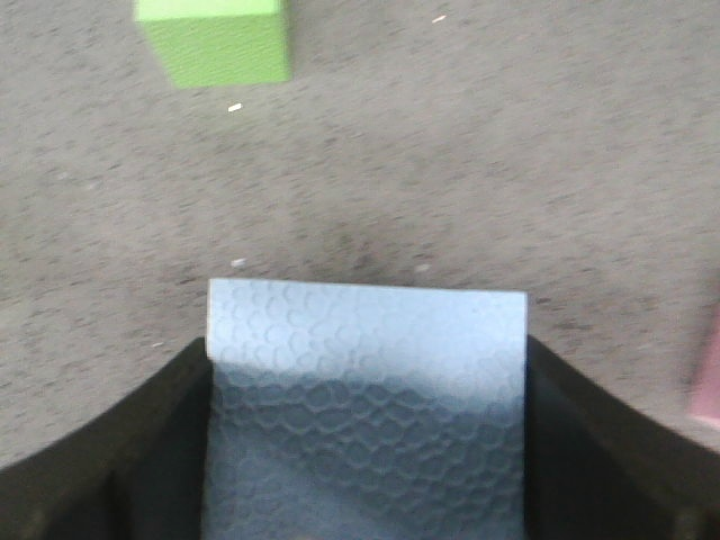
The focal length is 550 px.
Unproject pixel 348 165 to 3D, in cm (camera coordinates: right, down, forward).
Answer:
(-0.7, -4.2, 29.6)

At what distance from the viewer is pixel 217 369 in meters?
0.103

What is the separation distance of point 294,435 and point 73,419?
210 mm

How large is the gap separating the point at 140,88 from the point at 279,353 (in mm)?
249

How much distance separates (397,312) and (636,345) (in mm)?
222

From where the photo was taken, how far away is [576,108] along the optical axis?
0.306 metres

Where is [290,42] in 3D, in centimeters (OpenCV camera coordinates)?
(-3.9, -11.4, 31.0)

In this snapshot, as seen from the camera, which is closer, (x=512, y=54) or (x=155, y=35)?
(x=155, y=35)

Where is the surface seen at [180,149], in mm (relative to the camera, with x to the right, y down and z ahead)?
(-96, -51, 295)

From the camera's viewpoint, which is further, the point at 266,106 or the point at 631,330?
the point at 266,106

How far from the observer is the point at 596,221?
0.958ft

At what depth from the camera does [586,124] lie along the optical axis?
11.97 inches

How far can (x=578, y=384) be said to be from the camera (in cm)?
9.0

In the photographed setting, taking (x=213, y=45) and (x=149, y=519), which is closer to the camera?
(x=149, y=519)

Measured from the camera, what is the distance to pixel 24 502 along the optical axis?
0.198 ft

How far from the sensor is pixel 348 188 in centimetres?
29.3

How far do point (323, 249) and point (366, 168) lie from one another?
50mm

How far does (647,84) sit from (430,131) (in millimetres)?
125

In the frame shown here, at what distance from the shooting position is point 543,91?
12.11 inches

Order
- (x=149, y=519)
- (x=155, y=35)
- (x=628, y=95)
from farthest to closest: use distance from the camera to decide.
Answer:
(x=628, y=95) → (x=155, y=35) → (x=149, y=519)

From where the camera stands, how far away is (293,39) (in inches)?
12.23

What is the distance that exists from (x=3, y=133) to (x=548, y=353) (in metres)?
0.305

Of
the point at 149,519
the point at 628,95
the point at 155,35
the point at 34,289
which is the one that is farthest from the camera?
the point at 628,95
